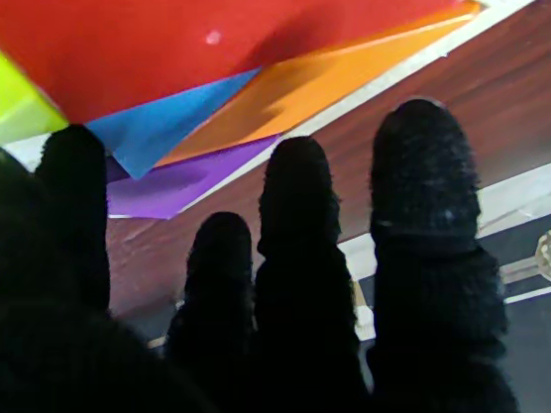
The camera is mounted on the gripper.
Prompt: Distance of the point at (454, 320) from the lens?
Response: About 10.4 cm

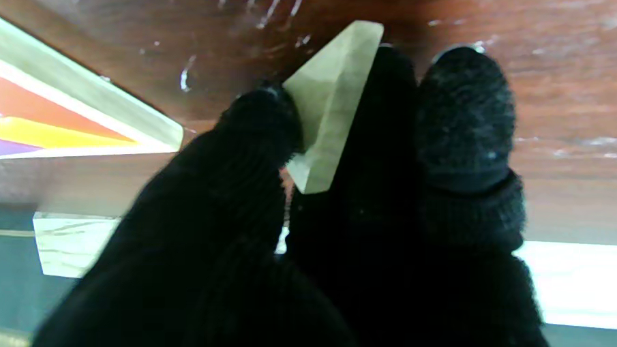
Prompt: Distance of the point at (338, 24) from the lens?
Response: About 9.4 cm

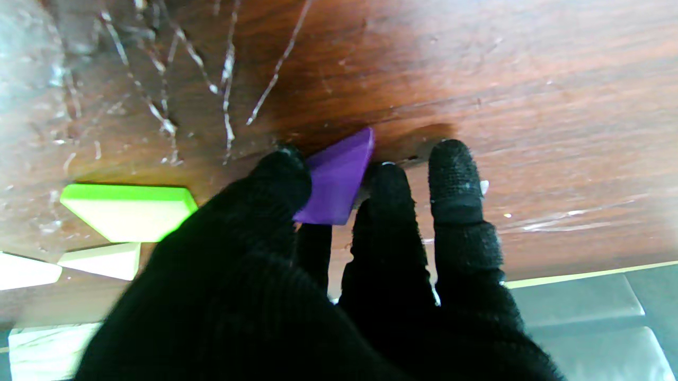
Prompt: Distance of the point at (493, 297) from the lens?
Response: About 10.1 cm

